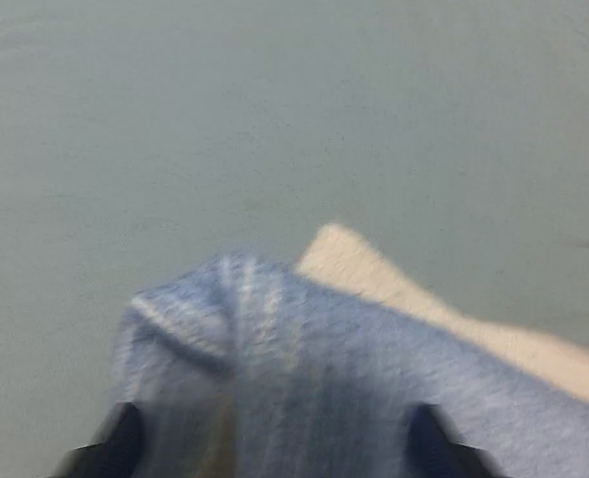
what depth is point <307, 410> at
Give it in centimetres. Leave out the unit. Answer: 10.9
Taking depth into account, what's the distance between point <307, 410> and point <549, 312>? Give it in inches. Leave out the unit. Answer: 5.8
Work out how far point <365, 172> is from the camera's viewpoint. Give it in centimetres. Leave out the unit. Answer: 17.6
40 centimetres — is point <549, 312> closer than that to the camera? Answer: yep
